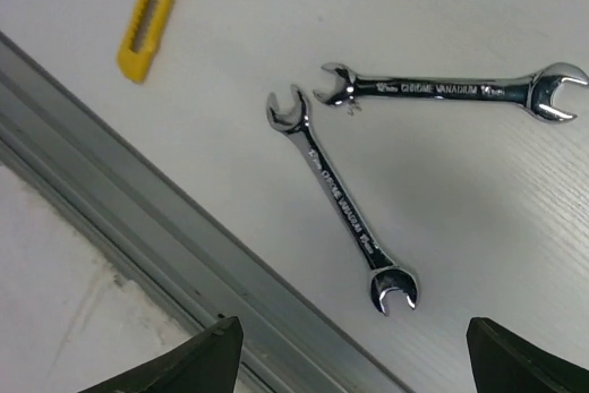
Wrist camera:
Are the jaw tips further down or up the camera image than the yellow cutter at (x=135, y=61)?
Down.

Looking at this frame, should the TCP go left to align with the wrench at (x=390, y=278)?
No.

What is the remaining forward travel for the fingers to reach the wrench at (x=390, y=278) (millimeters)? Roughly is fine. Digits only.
88

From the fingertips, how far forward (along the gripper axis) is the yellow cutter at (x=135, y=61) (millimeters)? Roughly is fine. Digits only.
215

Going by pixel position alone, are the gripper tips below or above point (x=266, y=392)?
Above.

